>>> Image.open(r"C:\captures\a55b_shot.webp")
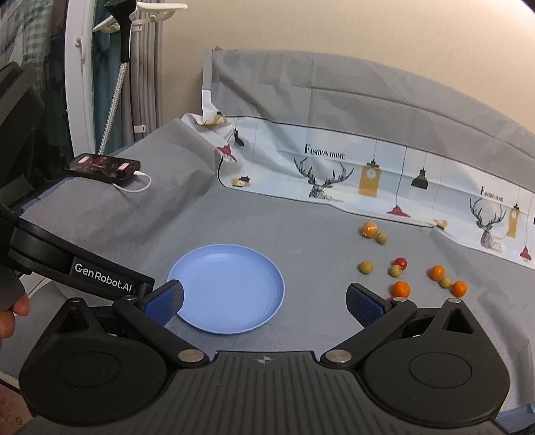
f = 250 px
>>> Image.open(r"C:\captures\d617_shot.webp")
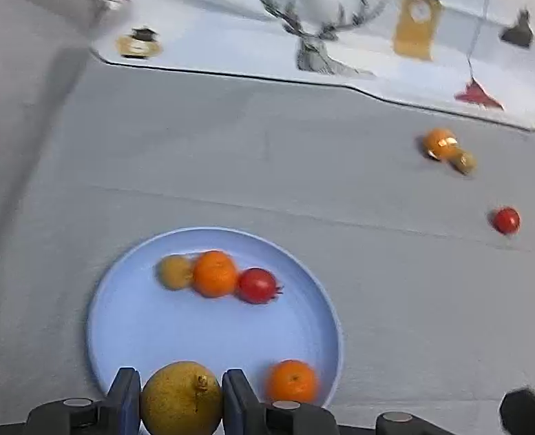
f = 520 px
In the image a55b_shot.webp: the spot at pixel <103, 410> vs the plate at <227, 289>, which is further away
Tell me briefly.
The plate at <227, 289> is farther.
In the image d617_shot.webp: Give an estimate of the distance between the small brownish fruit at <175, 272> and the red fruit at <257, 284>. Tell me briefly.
Looks like 68 mm.
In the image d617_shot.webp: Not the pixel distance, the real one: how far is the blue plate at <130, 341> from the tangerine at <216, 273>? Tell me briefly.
Somewhere around 87 mm.
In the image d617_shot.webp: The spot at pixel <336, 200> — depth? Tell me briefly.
528 mm or so.
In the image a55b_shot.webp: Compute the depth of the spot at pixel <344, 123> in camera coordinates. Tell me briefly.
That's 674 mm.
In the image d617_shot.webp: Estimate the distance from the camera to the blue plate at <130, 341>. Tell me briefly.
It's roughly 375 mm from the lens.
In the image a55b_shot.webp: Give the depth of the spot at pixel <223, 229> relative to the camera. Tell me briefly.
Maybe 560 mm.
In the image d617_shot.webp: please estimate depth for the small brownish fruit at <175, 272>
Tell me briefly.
It's about 409 mm away.
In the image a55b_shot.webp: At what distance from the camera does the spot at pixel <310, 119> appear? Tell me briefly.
Looks like 696 mm.
